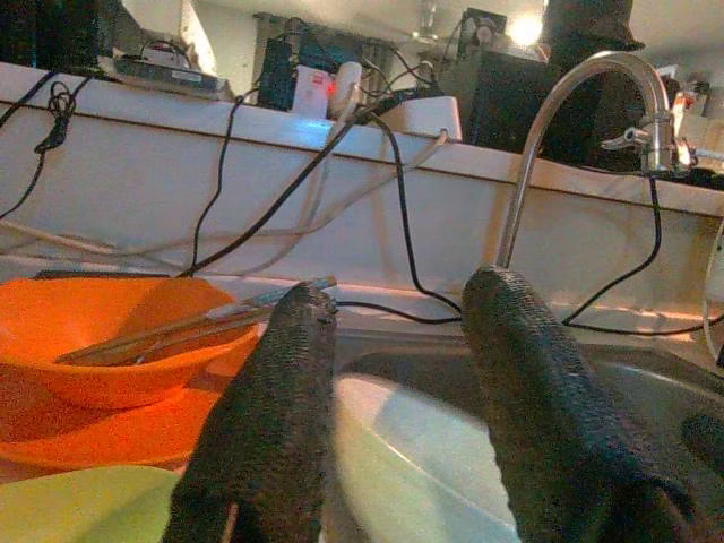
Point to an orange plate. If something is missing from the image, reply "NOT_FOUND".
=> (x=103, y=423)
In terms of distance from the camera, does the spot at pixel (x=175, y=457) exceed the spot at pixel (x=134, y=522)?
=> Yes
